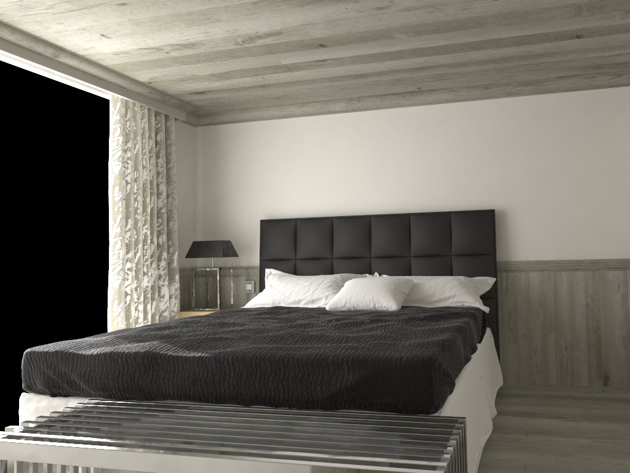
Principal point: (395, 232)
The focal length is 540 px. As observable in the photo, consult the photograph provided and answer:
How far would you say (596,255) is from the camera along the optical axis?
4.87 metres

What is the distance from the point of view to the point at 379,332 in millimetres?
3052

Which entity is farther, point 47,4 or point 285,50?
point 285,50

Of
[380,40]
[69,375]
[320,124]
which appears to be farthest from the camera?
[320,124]

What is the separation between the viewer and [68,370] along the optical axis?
8.92 feet

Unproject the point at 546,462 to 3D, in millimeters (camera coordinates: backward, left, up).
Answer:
(-3118, -871, -1335)

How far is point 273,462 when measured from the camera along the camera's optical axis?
1.76 meters

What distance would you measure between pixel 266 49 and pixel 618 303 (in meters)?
3.66

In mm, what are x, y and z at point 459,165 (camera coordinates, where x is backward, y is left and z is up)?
(-5204, -623, 649)

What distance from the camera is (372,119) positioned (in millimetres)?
5438

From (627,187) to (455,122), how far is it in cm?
169

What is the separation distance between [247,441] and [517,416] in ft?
8.51

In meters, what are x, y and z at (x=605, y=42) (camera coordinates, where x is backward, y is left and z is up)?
(-4.06, -1.58, 1.44)

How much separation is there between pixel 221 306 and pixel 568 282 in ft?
11.3

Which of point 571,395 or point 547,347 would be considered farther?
point 547,347

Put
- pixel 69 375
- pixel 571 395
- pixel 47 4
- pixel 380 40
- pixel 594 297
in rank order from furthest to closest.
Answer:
pixel 594 297, pixel 571 395, pixel 380 40, pixel 47 4, pixel 69 375

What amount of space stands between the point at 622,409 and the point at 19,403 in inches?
156

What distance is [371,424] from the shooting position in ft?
6.99

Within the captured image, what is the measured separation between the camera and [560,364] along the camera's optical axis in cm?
491

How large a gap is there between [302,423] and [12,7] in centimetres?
311

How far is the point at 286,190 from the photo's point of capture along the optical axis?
564cm

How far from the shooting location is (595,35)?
3930mm

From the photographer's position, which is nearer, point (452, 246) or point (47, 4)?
point (47, 4)
